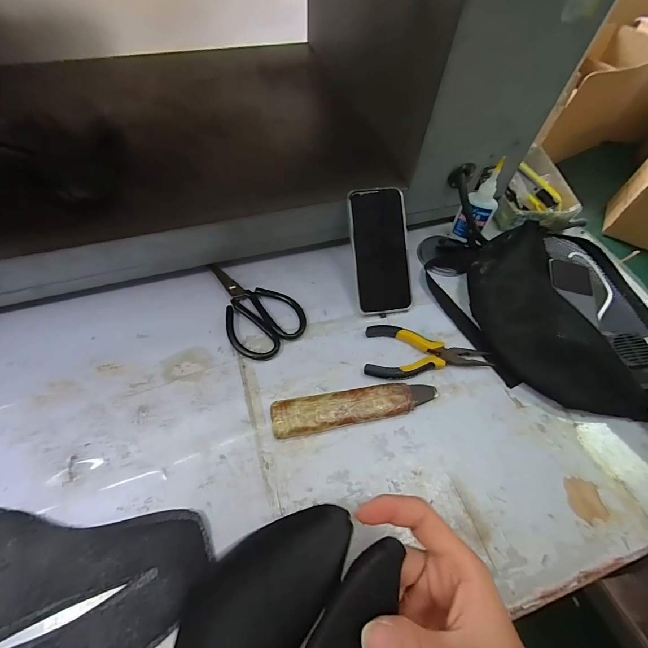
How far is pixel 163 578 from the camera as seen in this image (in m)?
0.288

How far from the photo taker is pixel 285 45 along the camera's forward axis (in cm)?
70.3

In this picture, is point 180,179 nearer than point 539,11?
No

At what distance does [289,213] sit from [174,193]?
0.513 ft

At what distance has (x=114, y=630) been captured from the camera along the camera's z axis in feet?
0.878

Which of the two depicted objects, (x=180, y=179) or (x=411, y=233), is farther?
(x=411, y=233)

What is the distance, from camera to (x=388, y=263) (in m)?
0.445

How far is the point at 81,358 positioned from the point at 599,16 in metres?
0.692

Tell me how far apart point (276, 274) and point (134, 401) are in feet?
0.797

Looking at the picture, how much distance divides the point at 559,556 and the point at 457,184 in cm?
44.7

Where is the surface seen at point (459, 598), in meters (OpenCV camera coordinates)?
(0.082, 0.165, 0.199)

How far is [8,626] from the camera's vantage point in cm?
26.7

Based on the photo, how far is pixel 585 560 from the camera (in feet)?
1.022

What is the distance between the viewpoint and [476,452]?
36.2 cm

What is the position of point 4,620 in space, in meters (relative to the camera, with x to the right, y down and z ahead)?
(-0.260, 0.241, 0.269)

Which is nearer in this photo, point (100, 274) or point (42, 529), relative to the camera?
point (42, 529)

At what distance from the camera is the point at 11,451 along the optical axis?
34.5 cm

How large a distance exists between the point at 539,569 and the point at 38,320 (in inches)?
24.65

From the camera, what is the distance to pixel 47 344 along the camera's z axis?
1.346 ft

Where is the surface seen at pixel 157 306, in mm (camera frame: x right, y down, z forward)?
(-223, -23, 443)

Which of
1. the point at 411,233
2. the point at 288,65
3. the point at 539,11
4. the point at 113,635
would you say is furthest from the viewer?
the point at 288,65

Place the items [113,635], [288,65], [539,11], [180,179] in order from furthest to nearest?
1. [288,65]
2. [180,179]
3. [539,11]
4. [113,635]

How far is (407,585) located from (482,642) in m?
0.050
